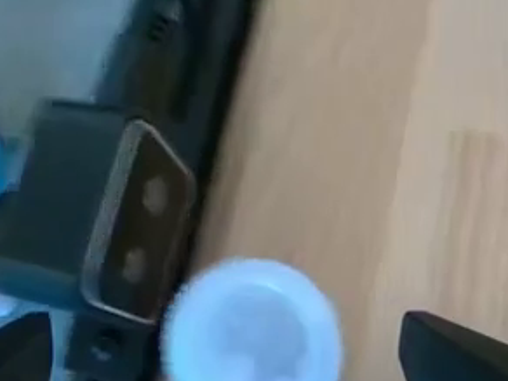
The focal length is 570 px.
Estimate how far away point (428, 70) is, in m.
0.167
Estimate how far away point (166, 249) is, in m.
0.151
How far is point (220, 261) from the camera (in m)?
0.170
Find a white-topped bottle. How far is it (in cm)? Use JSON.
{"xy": [253, 347], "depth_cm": 10.2}
